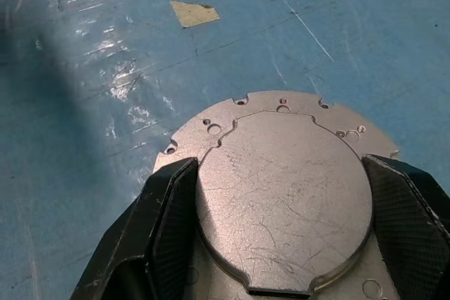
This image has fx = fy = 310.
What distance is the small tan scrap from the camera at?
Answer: Roughly 0.197 m.
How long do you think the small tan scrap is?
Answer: around 0.029 m
